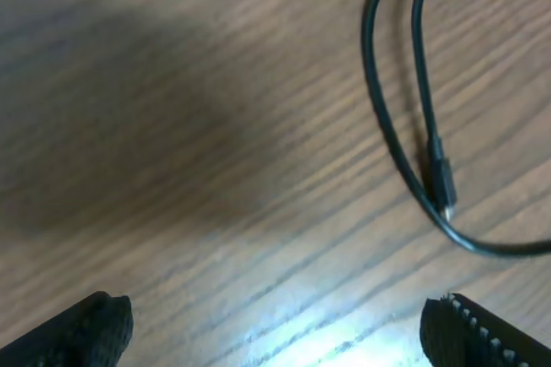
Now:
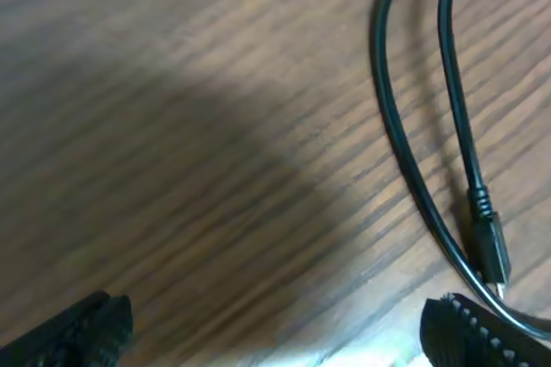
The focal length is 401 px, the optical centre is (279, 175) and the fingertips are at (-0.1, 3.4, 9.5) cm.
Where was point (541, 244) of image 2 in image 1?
[483, 187]
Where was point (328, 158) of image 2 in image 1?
[326, 114]
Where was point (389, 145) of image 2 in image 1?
[372, 106]
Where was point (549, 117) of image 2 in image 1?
[495, 93]
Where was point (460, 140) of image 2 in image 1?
[423, 106]
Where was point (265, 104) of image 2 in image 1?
[282, 72]
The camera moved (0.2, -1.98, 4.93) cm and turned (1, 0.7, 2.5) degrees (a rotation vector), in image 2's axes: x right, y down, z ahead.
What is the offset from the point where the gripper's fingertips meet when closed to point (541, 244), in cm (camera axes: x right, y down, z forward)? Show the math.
Same point in image 1: (483, 187)
Lens distortion: small
With the camera's turn undone = (483, 187) rotated by (-1, -0.7, -2.5) degrees = (477, 185)
Disparity in x = 477 - 541 = -64 px
Pixels from centre = 477 - 279 = 198 px
Depth = (focal length · move right - pixels from centre · move ahead) / disparity = (401 · 0.2 - 198 · 4.93) / (-64) = (80.2 - 976.14) / (-64) = -895.94 / (-64) = 14.0 cm
Right of the camera ≈ 9.3 cm
Down from the camera ≈ 2.4 cm
From the fingertips = (right, down, depth) - fingertips = (9.3, 2.4, 14.0) - (-0.1, 3.4, 9.5) = (9.4, -1.0, 4.5) cm
Would the fingertips close on that exact spot? no
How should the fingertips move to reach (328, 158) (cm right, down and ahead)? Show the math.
Same point in image 1: (326, 114)
Lens distortion: small
With the camera's turn undone = (326, 114) rotated by (-1, -0.7, -2.5) degrees = (318, 119)
Disparity in y = 119 - 158 = -39 px
Pixels from centre = 119 - 175 = -56 px
Depth = (focal length · move down - pixels from centre · move ahead) / disparity = (401 · (-1.98) - (-56) · 4.93) / (-39) = (-793.98 - (-276.08)) / (-39) = -517.9 / (-39) = 13.3 cm
Right of the camera = (x - centre x) · depth / focal length = (328 - 279) · 13.3 / 401 = 1.6 cm
Down from the camera = (y - centre y) · depth / focal length = (158 - 175) · 13.3 / 401 = -0.6 cm
From the fingertips = (right, down, depth) - fingertips = (1.6, -0.6, 13.3) - (-0.1, 3.4, 9.5) = (1.7, -4.0, 3.8) cm
Would the fingertips close on that exact spot? no
